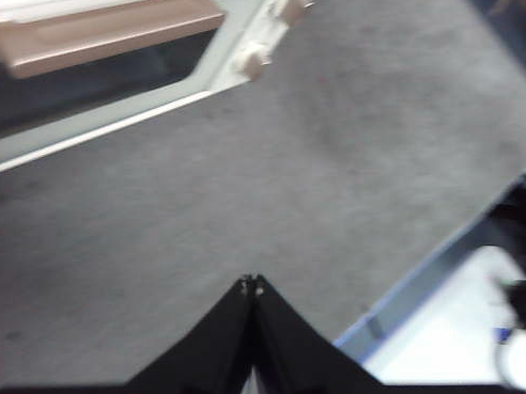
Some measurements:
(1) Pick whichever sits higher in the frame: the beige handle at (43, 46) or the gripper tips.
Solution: The beige handle at (43, 46).
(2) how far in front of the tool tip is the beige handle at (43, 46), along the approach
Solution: 5.5 inches.
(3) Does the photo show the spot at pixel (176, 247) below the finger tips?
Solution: No.
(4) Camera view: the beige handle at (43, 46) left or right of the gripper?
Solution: Left.
